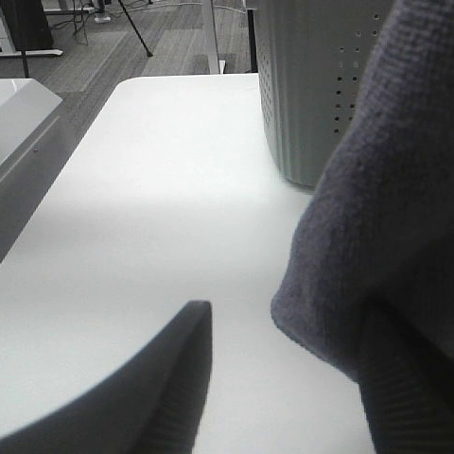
Q1. You're looking through the wrist camera. How would you move to aim straight at the dark charcoal towel seen at <447, 210>?
1) 3.7 centimeters left; 3.4 centimeters up
2) 3.7 centimeters right; 3.4 centimeters down
3) 3.7 centimeters left; 3.4 centimeters down
4) 3.7 centimeters right; 3.4 centimeters up
A1. 4) 3.7 centimeters right; 3.4 centimeters up

Q2. What left-right and up-down translation of the end effector aligns it with the grey perforated basket seen at <315, 43>, leaving depth alone?
1) 2.4 centimeters right; 6.4 centimeters up
2) 2.4 centimeters right; 6.4 centimeters down
3) 2.4 centimeters left; 6.4 centimeters down
4) 2.4 centimeters left; 6.4 centimeters up
A2. 1) 2.4 centimeters right; 6.4 centimeters up

Q3. Along the approach axis, how far is the grey perforated basket seen at <315, 43> ahead of the jaws?
1) 46.7 centimeters
2) 218.1 centimeters
3) 100.9 centimeters
4) 21.6 centimeters
A3. 4) 21.6 centimeters

